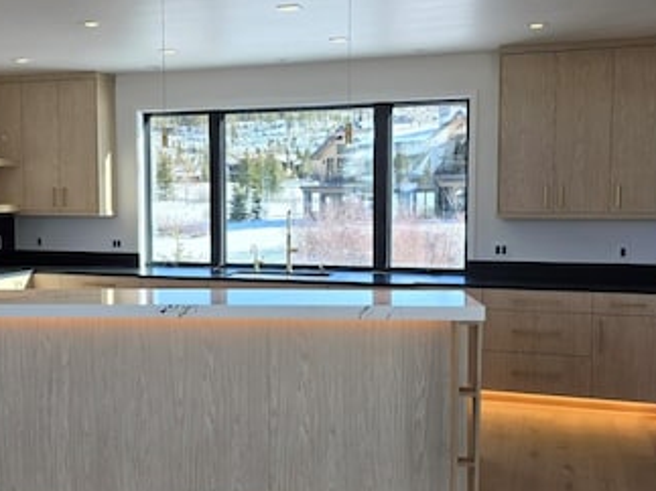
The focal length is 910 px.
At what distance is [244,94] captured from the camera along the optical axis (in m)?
6.95

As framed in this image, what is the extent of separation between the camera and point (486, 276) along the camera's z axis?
21.4 feet

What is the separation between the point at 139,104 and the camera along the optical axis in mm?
7130

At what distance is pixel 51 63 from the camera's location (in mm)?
6451

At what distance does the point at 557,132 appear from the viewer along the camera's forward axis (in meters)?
6.13

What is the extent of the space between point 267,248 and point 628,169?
2.66 metres

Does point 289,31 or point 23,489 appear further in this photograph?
point 289,31

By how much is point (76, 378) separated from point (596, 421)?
3403 millimetres

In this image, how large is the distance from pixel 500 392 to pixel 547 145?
166 cm

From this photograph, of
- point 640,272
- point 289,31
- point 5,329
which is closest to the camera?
point 5,329

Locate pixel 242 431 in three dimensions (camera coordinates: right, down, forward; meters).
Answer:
(-0.36, 0.79, 3.82)

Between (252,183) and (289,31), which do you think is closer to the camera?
(289,31)

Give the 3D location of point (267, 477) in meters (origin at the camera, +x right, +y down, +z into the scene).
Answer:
(-0.26, 0.99, 3.84)

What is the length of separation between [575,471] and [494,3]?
2399 millimetres

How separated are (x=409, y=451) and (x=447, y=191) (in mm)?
3197

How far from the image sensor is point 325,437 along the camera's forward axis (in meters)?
3.82

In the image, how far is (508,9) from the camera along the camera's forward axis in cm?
492

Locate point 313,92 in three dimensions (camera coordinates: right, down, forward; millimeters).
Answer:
(-111, -1137, 6803)

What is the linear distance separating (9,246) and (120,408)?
410 cm

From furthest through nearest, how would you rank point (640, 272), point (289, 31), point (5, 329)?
point (640, 272)
point (289, 31)
point (5, 329)

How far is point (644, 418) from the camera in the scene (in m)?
5.88

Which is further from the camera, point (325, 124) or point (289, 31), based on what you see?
point (325, 124)

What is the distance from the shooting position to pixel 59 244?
744 cm
